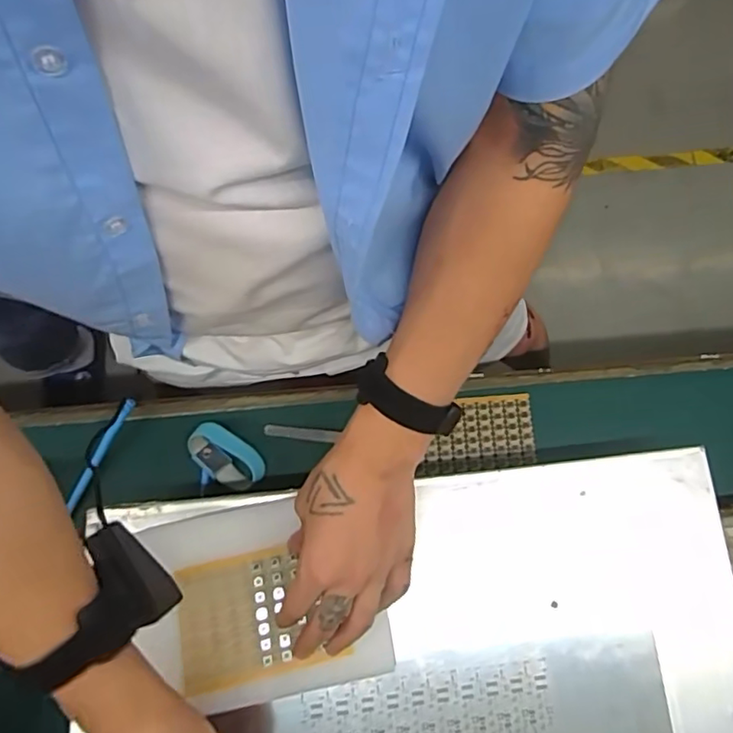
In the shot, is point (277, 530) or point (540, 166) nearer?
point (540, 166)

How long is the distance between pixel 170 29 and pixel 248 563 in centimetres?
38.9

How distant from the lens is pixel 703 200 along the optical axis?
1366mm

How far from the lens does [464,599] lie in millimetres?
485

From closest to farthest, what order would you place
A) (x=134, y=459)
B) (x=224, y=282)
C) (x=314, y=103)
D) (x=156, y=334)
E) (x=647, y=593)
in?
(x=314, y=103), (x=224, y=282), (x=156, y=334), (x=647, y=593), (x=134, y=459)

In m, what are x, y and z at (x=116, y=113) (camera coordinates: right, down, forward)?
(-0.103, -0.108, 0.255)

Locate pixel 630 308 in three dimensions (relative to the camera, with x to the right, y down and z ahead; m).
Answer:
(0.637, -0.142, 1.342)

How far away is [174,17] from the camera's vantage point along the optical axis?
0.641ft

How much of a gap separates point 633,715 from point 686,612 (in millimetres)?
87

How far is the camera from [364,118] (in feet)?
0.738

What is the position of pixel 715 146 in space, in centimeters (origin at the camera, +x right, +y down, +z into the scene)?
(90.1, -57.0, 137.9)

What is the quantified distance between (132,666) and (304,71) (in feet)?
1.142

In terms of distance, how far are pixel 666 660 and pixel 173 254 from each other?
1.529 feet

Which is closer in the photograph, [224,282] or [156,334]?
[224,282]

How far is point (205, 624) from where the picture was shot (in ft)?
1.553

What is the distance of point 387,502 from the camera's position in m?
0.413

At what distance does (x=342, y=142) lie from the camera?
0.789ft

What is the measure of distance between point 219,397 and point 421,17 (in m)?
0.477

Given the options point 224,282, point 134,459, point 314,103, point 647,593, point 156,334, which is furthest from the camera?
point 134,459

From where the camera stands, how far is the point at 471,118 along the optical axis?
288 millimetres

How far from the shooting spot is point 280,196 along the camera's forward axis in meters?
0.293

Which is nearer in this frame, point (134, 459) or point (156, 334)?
point (156, 334)

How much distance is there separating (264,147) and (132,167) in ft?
0.223
